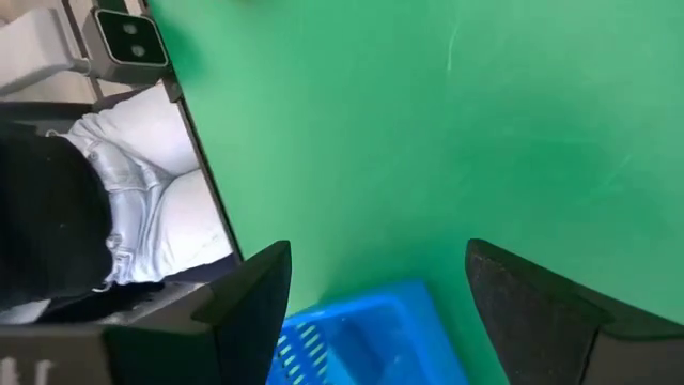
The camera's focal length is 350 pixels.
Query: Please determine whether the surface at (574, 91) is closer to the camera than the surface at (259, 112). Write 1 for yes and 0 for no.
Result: 1
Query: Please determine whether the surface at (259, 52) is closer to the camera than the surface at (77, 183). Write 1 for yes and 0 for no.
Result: 1
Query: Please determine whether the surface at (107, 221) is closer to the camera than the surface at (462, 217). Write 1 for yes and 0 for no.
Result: 0
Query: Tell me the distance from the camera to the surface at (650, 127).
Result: 0.14 m.
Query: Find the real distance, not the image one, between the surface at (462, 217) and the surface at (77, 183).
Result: 0.67 m.
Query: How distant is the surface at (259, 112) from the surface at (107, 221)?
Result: 0.53 m.
